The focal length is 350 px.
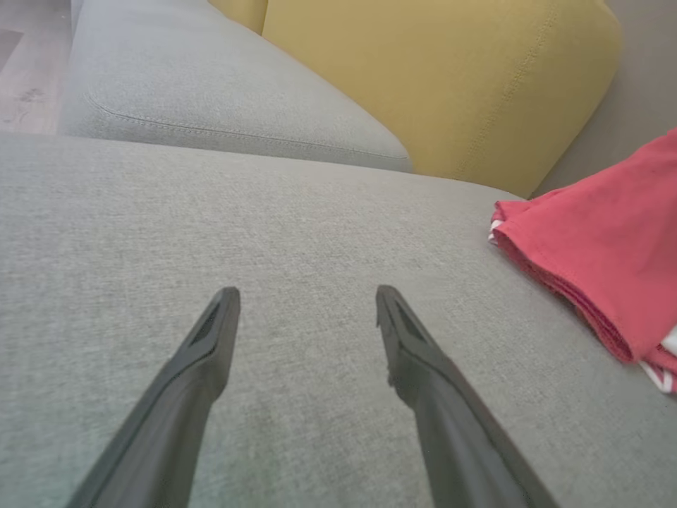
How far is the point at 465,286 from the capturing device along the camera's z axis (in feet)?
0.729

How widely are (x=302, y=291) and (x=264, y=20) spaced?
59.34 inches

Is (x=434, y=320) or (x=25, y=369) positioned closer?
(x=25, y=369)

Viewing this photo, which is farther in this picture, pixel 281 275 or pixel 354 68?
pixel 354 68

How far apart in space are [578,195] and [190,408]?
1.023 ft

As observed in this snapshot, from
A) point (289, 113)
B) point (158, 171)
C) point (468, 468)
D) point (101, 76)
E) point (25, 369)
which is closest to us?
point (468, 468)

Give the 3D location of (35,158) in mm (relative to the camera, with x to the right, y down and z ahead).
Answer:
(-176, -56, 182)

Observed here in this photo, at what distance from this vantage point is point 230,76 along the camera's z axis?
52.3cm

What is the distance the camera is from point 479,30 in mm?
622

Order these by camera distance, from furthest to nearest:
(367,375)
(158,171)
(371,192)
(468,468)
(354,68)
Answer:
(354,68) > (371,192) > (158,171) > (367,375) > (468,468)

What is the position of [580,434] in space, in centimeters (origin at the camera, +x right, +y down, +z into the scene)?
(11.1, 8.3, 16.1)

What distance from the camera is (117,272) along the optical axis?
13.1 cm

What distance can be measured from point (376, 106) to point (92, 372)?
32.28 inches

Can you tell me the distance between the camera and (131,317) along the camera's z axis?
11.7 centimetres

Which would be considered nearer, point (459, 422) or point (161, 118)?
point (459, 422)

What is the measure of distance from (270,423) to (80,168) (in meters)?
0.184

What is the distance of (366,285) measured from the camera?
183 millimetres

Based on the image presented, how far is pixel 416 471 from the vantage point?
115 millimetres

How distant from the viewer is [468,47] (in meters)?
0.638

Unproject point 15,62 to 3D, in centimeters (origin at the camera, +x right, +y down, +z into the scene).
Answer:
(-121.1, -72.9, 116.3)

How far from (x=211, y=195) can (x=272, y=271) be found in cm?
7.7

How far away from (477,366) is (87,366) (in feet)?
0.526

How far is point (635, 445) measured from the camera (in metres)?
0.172
